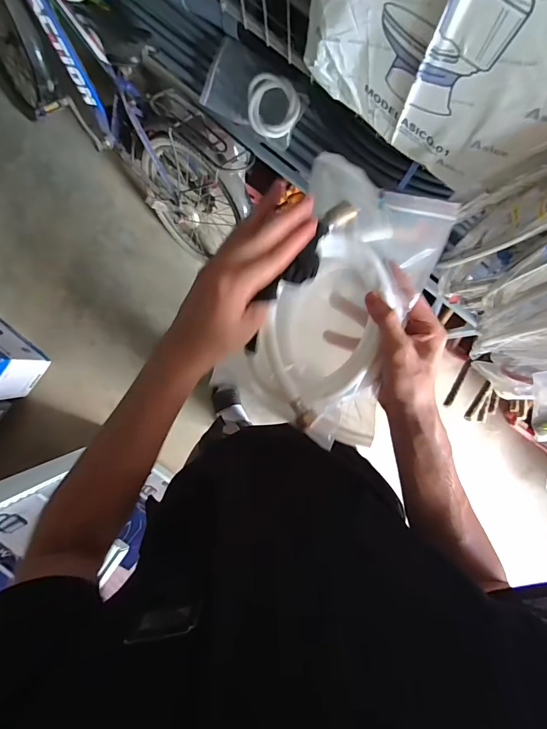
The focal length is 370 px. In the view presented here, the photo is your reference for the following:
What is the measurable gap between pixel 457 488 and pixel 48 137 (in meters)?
1.92

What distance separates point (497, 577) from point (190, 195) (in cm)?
129.8

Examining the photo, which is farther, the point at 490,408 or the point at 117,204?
the point at 117,204

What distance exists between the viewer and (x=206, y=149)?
40.63 inches

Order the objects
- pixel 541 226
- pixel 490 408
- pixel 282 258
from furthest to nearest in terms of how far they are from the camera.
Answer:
1. pixel 490 408
2. pixel 541 226
3. pixel 282 258

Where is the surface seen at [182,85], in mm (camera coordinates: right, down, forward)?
(-257, -808, 1111)

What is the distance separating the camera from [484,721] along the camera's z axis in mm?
332

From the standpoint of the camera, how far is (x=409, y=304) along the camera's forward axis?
14.64 inches

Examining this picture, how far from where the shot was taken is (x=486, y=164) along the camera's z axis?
0.47 m

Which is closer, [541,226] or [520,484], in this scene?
[541,226]

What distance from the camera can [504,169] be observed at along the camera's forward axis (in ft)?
1.49

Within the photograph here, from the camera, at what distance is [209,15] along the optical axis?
985 millimetres

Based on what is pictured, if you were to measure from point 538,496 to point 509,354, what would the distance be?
1067mm

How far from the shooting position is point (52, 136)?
1565mm

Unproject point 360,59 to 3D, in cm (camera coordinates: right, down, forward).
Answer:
(11.8, -40.7, 49.9)

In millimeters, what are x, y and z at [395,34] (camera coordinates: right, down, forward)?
(144, -384, 432)

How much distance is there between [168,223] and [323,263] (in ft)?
4.15

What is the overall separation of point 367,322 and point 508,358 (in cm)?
56.5

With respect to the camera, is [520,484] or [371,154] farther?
[520,484]

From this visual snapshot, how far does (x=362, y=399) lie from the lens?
39.4cm

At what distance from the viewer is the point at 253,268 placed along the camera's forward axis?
31.7 centimetres

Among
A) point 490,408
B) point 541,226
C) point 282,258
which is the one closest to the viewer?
point 282,258

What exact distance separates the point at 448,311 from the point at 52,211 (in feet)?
5.37
